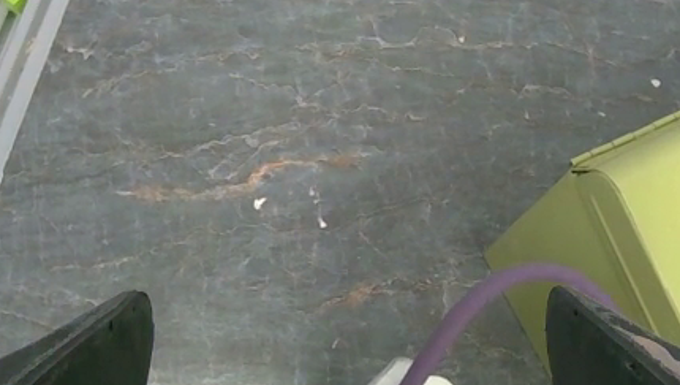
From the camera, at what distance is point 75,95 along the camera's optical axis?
0.51 metres

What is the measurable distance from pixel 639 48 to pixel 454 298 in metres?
0.26

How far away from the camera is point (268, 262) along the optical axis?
48.0 centimetres

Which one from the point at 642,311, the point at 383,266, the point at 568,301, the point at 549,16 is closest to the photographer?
the point at 568,301

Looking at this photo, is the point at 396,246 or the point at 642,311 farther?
the point at 396,246

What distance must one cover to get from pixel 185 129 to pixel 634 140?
317 mm

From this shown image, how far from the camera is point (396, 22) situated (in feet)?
1.79

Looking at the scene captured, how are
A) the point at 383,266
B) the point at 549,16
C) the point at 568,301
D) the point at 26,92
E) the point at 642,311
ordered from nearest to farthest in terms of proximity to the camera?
the point at 568,301 < the point at 642,311 < the point at 383,266 < the point at 26,92 < the point at 549,16

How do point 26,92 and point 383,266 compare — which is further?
point 26,92

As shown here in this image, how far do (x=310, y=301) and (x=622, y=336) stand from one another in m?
0.37

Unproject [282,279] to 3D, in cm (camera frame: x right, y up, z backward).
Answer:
(-4.0, -6.1, -47.7)

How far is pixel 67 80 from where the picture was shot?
0.52 meters

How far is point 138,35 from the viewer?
0.53 metres

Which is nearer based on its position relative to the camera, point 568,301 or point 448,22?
point 568,301

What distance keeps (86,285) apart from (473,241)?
273mm

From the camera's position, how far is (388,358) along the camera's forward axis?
46.2 centimetres

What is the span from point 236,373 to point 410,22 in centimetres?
29.7

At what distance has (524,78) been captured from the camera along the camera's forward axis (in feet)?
1.75

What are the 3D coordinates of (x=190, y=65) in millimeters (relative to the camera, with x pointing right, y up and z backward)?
(-113, 96, -525)

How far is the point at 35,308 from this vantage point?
46.3cm

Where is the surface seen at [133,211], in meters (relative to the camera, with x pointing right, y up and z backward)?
(-0.146, -0.014, -0.487)

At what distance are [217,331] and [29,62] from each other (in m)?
0.25

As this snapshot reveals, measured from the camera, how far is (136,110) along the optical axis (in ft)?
1.68
